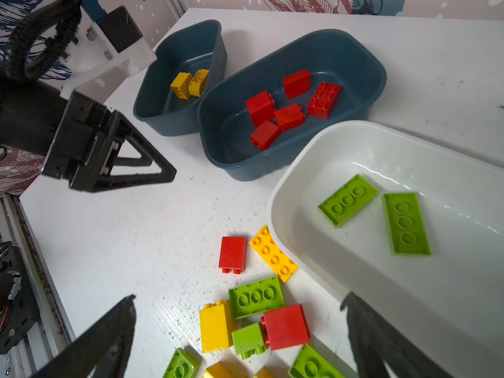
- If the image were flipped top-to-bottom, would the yellow lego at [262, 243] lie to the right or left of the green lego at [354, 194]?
- left
- Moving the green lego at [354, 194] which way, left or right, would make it less off-centre in the picture?
- left
- If the red plastic brick at [283, 322] were moved across to the opposite side of the gripper, which way would it go in the image, left or right?
- left
- If this photo were turned upside down, which would then appear higher in it: the red plastic brick at [283, 322] or the green lego at [354, 194]?
- the red plastic brick
